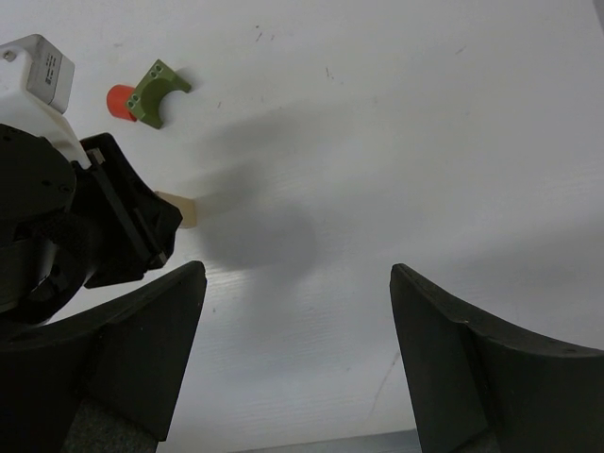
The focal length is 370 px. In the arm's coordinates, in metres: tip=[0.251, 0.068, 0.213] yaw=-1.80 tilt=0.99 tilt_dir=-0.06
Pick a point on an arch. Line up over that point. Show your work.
Arch: pixel (158, 92)
Spot straight below the gripper: (359, 264)
Gap right in the image ≈ -0.206 m
Gap up in the image ≈ 0.179 m
Image right, in the arm's axes = (cos(yaw), sin(yaw)) = (cos(-1.80), sin(-1.80)) = (-0.227, -0.974)
Image up, in the arm's axes = (-sin(yaw), cos(yaw)) = (0.974, -0.227)
Move = gap right * image right + gap up * image up = -0.206 * (-0.227, -0.974) + 0.179 * (0.974, -0.227) = (0.221, 0.160) m
Target = tip + move = (0.251, 0.068) + (0.221, 0.160) = (0.472, 0.228) m
Length of the move = sqrt(0.221^2 + 0.160^2) = 0.273 m
Lined up before the move (within 0.02 m)? 0.273 >= 0.02, so no
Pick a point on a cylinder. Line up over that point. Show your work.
Cylinder: pixel (118, 101)
Spot straight below the gripper: (359, 264)
Gap right in the image ≈ -0.250 m
Gap up in the image ≈ 0.171 m
Image right, in the arm's axes = (cos(yaw), sin(yaw)) = (cos(-1.80), sin(-1.80)) = (-0.227, -0.974)
Image up, in the arm's axes = (-sin(yaw), cos(yaw)) = (0.974, -0.227)
Move = gap right * image right + gap up * image up = -0.250 * (-0.227, -0.974) + 0.171 * (0.974, -0.227) = (0.223, 0.205) m
Target = tip + move = (0.251, 0.068) + (0.223, 0.205) = (0.474, 0.273) m
Length of the move = sqrt(0.223^2 + 0.205^2) = 0.303 m
Lined up before the move (within 0.02 m)? 0.303 >= 0.02, so no
